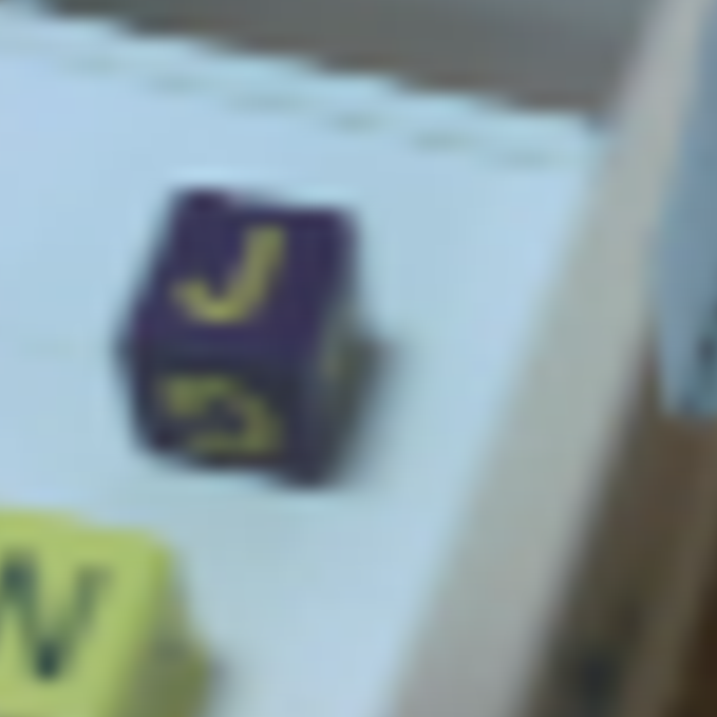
Q: Find the distance between pixel (669, 518) and the camera. (Unit: centimeters)
A: 33.1
Q: Does pixel (235, 160) or pixel (179, 9) sit farther from the camera?
A: pixel (179, 9)
Q: What's the camera depth reading for pixel (481, 311) (centimeters)?
A: 36.4
Q: how much behind pixel (443, 669) is the purple cube at (235, 330)
(Unit: centimeters)
A: 7.4
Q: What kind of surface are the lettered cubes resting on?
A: A flat, pale bluish-white surface
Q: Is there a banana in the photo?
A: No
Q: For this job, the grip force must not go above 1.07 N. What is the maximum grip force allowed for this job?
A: The maximum grip force allowed is 1.07 N.
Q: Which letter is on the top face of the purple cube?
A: The letter J
